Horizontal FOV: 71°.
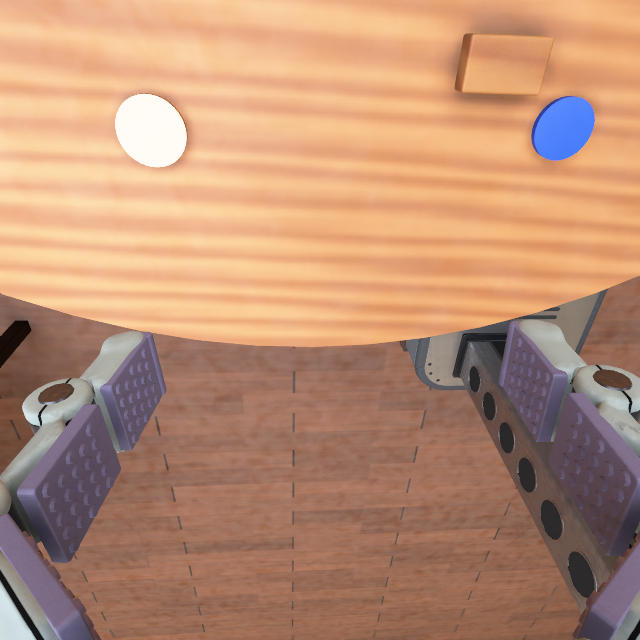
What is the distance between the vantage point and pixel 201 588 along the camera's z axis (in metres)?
2.054

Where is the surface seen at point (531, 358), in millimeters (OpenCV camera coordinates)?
(56, 10, 118)

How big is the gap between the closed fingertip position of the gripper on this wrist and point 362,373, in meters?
1.296

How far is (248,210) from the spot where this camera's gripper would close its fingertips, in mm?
241

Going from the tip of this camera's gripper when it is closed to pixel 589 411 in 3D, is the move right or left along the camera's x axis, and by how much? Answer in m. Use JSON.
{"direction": "right", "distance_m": 0.055}

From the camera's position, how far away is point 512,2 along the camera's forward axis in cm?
28.9

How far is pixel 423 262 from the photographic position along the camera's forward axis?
38.8 cm

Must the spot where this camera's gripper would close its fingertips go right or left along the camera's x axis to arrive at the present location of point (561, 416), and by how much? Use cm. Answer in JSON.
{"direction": "right", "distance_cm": 5.4}

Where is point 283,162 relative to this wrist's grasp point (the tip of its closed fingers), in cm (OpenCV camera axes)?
(-3.0, -12.9, 19.4)

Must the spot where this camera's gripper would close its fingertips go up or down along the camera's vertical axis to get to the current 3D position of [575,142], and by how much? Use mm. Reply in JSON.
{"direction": "up", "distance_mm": 144}

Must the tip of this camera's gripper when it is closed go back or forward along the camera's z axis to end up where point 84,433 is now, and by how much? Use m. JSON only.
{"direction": "back", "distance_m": 0.040}

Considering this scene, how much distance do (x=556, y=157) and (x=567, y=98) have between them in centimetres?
4.1

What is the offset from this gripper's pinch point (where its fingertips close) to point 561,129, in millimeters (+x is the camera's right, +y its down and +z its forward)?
(175, -151, 189)

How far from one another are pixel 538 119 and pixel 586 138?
0.138 feet

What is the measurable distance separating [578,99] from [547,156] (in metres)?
0.041

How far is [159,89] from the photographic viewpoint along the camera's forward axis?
0.302 meters

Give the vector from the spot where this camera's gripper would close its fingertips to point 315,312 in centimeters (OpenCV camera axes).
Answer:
(-0.7, -1.8, 26.8)

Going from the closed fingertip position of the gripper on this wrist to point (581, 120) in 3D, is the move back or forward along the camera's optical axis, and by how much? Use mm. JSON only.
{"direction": "forward", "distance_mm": 187}

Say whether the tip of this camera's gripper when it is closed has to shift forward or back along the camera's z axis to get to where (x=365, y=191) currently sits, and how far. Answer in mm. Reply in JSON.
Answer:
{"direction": "forward", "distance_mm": 210}

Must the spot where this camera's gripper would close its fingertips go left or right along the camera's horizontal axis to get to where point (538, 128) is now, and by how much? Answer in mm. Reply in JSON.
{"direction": "right", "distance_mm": 157}
